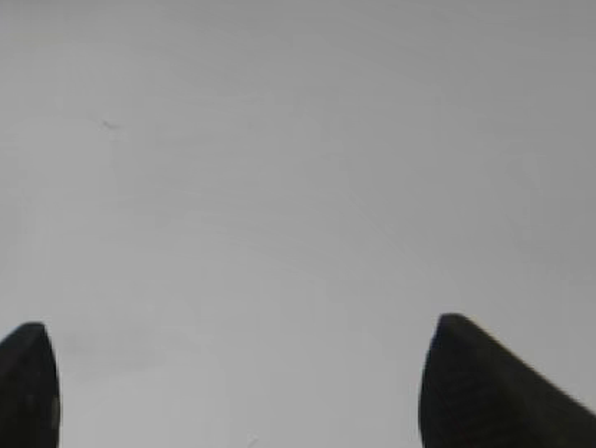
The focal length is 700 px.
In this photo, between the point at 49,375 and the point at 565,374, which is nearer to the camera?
the point at 49,375

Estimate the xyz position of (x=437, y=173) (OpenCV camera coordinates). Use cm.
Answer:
(8.3, -3.0, 42.9)

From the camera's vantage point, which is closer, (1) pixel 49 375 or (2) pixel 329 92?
(1) pixel 49 375

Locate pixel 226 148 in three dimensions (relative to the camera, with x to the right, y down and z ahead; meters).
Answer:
(-0.045, -0.047, 0.436)

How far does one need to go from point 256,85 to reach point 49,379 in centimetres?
38.3

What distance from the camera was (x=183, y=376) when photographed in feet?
1.118

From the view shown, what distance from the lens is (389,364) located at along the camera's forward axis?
350mm

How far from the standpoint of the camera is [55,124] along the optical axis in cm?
44.5

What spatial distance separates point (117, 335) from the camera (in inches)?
13.91

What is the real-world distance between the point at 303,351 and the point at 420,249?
91 millimetres

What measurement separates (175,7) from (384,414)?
340mm

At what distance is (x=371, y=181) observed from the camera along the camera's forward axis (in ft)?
1.389

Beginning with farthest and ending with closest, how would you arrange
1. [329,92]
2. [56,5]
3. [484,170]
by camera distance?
[56,5] → [329,92] → [484,170]

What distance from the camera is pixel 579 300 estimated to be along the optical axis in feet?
1.237

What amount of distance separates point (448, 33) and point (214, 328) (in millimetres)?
285

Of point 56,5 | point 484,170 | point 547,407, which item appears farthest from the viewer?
point 56,5

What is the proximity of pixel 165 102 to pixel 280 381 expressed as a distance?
211 mm

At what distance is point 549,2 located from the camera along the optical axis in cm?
53.7

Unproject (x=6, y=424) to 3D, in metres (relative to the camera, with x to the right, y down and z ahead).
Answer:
(-0.038, 0.026, 0.091)

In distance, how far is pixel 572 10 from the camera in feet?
1.742

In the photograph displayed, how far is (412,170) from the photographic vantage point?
43.0 cm

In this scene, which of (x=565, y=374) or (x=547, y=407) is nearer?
(x=547, y=407)

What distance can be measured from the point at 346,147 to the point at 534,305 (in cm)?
14.4
